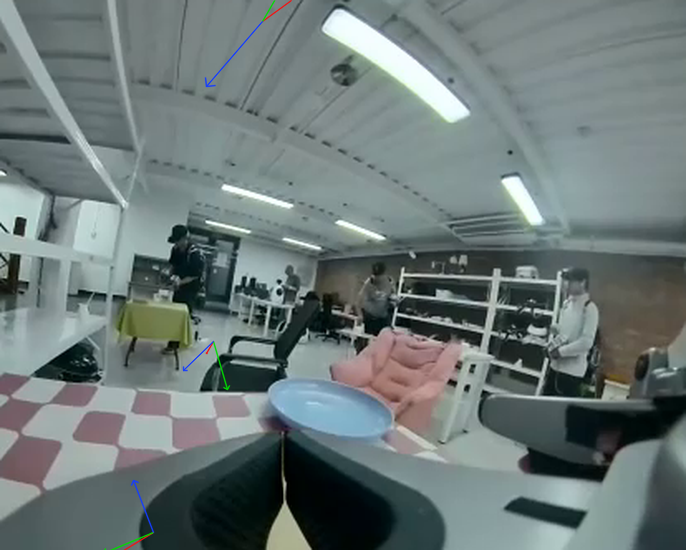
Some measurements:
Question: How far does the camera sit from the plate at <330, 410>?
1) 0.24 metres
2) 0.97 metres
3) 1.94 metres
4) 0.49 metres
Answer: 4

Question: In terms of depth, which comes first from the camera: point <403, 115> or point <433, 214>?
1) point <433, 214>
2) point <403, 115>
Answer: 2

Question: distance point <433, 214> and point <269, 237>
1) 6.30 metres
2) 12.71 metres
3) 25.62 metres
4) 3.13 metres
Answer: 4

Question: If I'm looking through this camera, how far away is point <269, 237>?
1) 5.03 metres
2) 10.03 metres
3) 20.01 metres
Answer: 1

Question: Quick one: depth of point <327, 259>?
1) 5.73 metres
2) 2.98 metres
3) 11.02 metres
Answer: 1

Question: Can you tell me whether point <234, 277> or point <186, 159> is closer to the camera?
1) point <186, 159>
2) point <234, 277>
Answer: 1

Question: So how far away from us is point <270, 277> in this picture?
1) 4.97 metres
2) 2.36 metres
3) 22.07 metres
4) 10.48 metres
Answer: 1

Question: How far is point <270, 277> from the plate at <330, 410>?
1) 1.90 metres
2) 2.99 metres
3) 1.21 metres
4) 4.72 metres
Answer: 4

